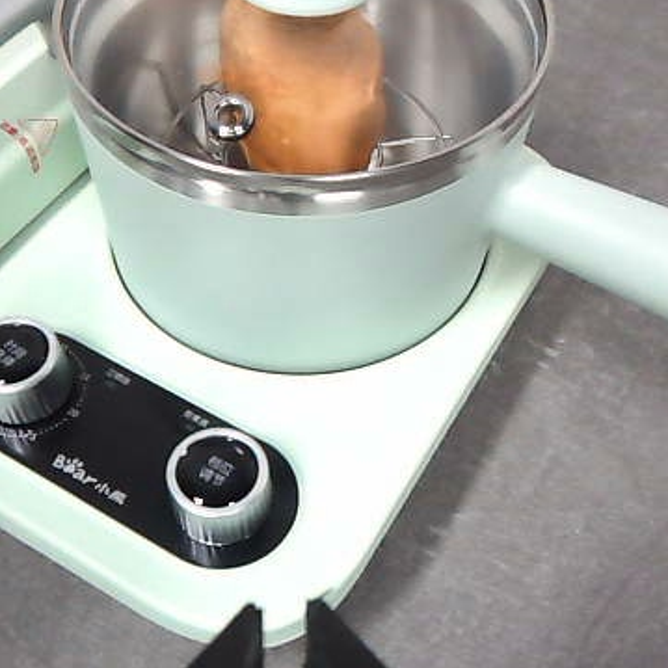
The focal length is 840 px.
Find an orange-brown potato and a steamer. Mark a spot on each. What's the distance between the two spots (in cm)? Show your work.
Orange-brown potato: at (302, 90), depth ≈ 26.3 cm
Steamer: at (302, 265), depth ≈ 25.8 cm
Offset across the image ≈ 5.6 cm
Depth offset = 26.3 − 25.8 = 0.5 cm
Distance = √(offset across the image² + depth offset²) = √(5.6² + 0.5²) = 5.6 cm
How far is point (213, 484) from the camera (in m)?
0.263
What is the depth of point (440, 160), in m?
0.239
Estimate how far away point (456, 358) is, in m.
0.313
